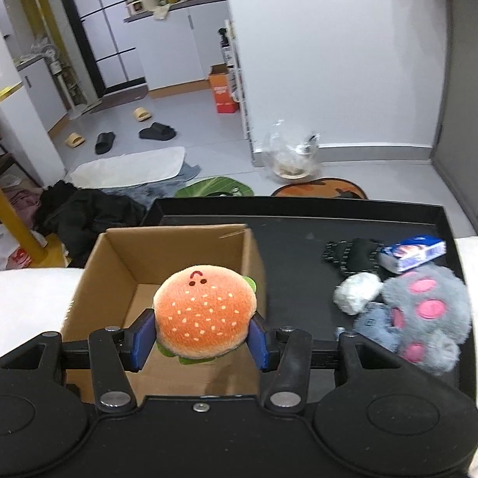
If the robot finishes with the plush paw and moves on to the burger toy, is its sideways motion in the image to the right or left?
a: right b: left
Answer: b
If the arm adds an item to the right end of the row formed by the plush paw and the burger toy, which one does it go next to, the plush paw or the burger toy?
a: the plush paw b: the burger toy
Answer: a
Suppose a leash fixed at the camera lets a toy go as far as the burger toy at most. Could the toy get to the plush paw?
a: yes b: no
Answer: b
